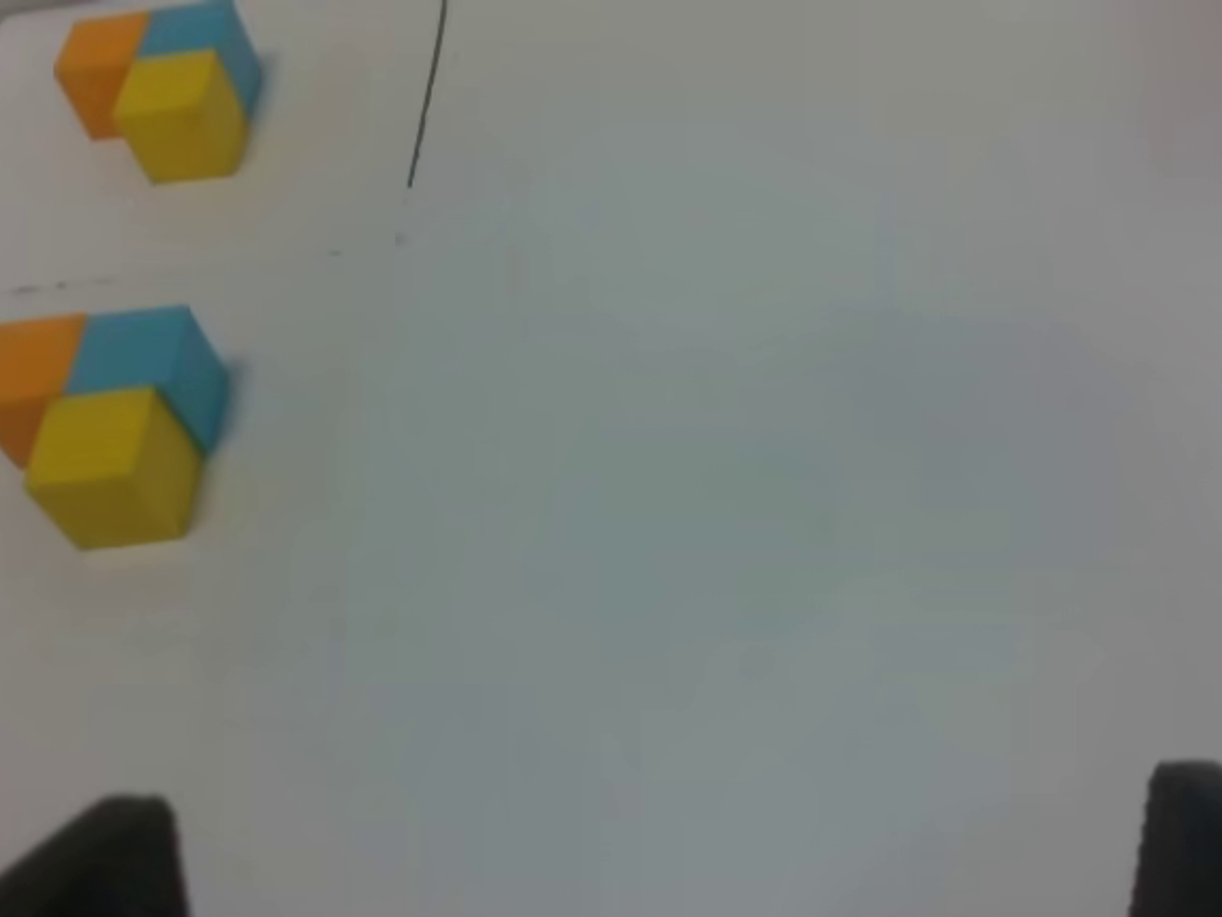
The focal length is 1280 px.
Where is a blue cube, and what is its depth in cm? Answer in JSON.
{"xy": [161, 351], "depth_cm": 45.3}
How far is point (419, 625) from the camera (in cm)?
41.3
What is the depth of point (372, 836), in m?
0.370
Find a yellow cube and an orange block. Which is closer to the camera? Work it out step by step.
Yellow cube: pixel (114, 471), depth ≈ 42.2 cm
Orange block: pixel (24, 368), depth ≈ 46.4 cm
Comparison: 42.2 < 46.4
Closer: yellow cube
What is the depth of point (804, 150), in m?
0.525
